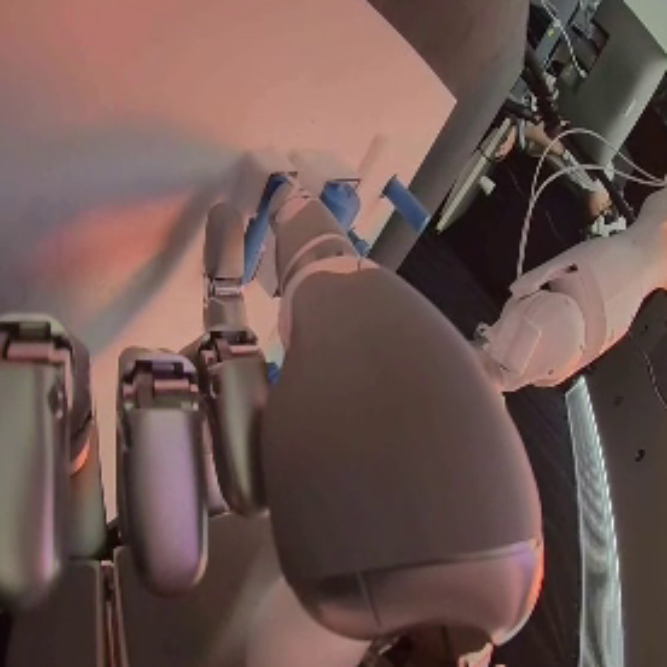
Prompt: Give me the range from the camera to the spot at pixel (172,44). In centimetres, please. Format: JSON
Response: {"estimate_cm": 6.5}

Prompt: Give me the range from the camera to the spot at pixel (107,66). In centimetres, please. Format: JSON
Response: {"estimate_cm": 5.5}

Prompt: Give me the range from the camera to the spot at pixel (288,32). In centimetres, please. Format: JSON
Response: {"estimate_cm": 9.4}

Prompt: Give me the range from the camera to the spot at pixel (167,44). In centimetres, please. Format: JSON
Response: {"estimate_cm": 6.4}

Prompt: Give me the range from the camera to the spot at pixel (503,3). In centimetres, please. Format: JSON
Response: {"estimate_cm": 24.4}

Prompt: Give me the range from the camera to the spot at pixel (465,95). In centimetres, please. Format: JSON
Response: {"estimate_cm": 32.6}

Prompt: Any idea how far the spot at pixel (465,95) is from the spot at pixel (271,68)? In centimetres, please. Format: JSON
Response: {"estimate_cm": 32.1}

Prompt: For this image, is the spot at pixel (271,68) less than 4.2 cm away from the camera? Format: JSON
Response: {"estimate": false}

